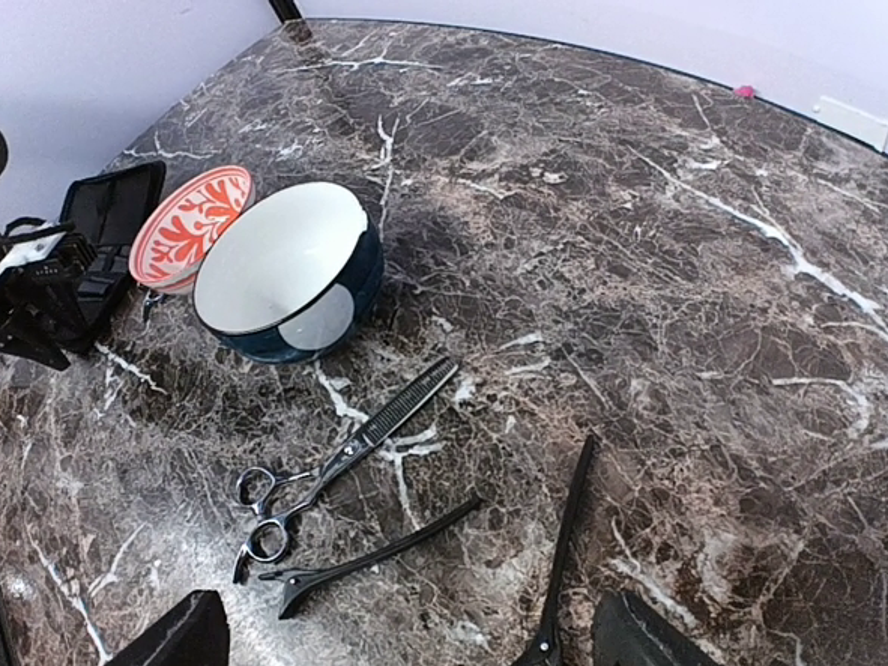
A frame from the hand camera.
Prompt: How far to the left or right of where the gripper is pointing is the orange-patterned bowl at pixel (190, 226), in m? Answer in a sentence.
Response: For the fingers to line up with the orange-patterned bowl at pixel (190, 226), the hand should shift 0.181 m to the left.

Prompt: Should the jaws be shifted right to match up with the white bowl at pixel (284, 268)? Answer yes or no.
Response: No.

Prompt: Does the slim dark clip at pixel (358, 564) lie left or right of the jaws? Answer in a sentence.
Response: The lateral correction needed for the slim dark clip at pixel (358, 564) is to the left.

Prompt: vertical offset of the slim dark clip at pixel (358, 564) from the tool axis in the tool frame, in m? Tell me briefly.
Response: Move the gripper 0.100 m down.

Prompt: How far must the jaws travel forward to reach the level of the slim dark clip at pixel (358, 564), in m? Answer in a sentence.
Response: For the fingertips to be even with the slim dark clip at pixel (358, 564), the arm must advance 0.106 m.

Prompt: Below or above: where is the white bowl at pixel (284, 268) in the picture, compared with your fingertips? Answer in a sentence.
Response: The white bowl at pixel (284, 268) appears above the fingertips in the picture.

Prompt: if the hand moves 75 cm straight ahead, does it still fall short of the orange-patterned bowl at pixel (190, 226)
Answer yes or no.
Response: No.

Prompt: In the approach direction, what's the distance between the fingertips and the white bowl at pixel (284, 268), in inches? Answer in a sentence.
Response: In the gripper's forward direction, the gap from the tips to the white bowl at pixel (284, 268) measures 9.8 in.

